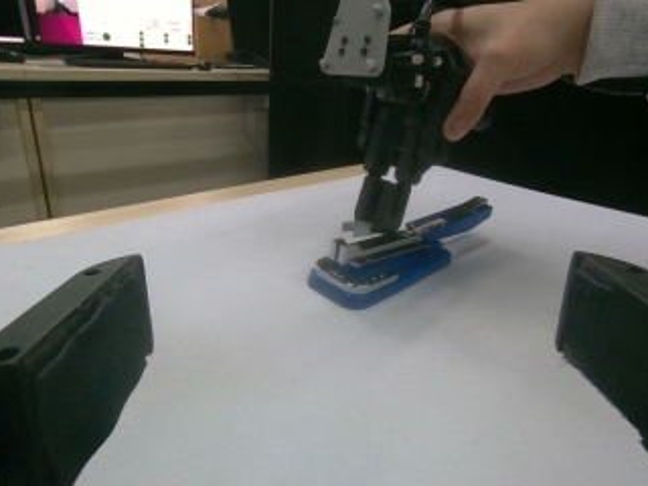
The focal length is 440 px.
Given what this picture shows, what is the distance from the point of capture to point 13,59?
1240 mm

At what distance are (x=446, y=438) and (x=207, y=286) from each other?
194 millimetres

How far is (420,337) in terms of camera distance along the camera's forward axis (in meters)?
0.29

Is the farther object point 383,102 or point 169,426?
point 383,102

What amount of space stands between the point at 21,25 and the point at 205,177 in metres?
0.76

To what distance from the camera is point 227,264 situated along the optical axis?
36.0cm

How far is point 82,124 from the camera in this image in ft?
4.47

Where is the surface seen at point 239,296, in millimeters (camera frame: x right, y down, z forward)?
(-61, 39, 318)

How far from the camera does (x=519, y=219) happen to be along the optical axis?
53.3 cm

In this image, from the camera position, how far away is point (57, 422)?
0.06 meters

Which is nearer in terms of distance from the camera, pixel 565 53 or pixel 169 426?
pixel 169 426

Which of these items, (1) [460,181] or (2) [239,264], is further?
(1) [460,181]

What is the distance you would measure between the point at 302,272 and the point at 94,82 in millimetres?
1214

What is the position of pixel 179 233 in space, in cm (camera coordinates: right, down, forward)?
(-13.5, -0.8, 40.5)

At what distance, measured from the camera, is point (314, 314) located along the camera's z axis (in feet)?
1.00

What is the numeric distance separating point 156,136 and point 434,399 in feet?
4.97

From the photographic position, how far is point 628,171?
71.2 centimetres

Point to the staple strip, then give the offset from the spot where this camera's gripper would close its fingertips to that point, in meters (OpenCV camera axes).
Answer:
(357, 229), offset (0.019, -0.017, 0.220)
